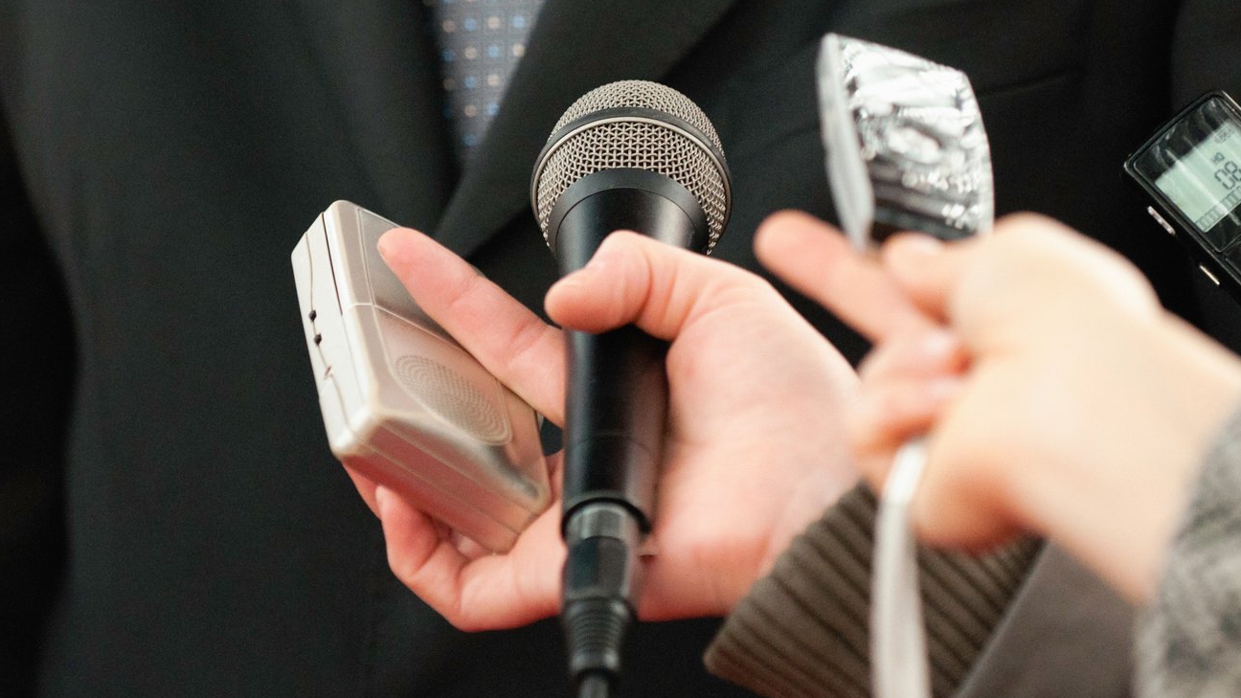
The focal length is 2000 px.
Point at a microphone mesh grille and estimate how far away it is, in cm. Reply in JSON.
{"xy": [636, 148], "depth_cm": 55.0}
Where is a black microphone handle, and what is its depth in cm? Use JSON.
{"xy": [623, 352], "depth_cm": 52.5}
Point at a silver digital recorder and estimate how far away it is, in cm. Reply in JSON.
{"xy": [411, 389], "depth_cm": 53.6}
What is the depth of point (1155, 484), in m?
0.385
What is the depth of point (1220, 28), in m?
0.717
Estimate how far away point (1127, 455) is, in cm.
38.6
